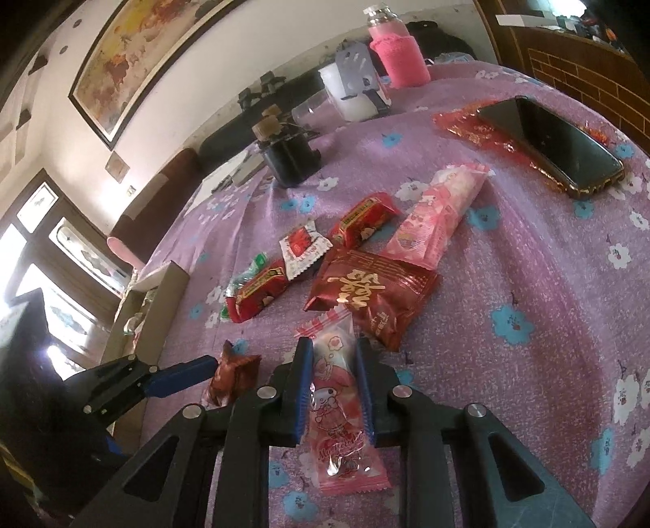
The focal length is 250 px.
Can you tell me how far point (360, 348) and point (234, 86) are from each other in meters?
1.862

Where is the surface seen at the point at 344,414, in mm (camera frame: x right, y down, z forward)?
(6, 60, 101)

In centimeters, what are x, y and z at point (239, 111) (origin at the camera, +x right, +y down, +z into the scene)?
(-64.0, -117.3, 137.4)

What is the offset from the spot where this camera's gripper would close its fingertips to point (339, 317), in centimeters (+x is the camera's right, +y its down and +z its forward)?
(0.3, -1.8, -0.3)

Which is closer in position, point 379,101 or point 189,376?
point 189,376

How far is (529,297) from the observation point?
9.7 cm

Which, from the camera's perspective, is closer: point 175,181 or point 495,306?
point 495,306

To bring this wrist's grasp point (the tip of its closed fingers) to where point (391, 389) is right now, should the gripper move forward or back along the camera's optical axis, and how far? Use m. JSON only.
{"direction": "back", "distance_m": 0.049}

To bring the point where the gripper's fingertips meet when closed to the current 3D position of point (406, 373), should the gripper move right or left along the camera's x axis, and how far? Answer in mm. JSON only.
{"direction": "right", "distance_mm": 35}

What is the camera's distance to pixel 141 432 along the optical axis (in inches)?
7.12

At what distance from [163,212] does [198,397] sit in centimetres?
157.5

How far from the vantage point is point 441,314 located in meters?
0.120

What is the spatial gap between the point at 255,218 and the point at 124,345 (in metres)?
0.348

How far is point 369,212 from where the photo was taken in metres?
0.166

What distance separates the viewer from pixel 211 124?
144.3 cm

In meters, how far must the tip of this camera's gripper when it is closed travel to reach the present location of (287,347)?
0.042

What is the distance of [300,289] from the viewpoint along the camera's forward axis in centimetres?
18.3

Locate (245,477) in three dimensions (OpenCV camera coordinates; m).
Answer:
(-0.021, 0.047, 0.043)

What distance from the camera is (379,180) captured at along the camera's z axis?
0.691 ft

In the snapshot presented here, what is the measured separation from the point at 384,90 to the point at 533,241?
31.6 cm

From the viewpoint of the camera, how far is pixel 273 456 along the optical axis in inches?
4.53

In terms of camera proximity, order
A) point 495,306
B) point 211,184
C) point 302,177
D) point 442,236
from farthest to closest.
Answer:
point 211,184 > point 302,177 > point 442,236 > point 495,306

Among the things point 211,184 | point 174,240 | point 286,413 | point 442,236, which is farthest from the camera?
point 211,184

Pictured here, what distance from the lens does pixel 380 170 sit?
0.217 m

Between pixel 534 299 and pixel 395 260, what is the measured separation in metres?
0.082

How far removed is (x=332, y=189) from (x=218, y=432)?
230mm

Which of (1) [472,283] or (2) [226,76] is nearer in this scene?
(1) [472,283]
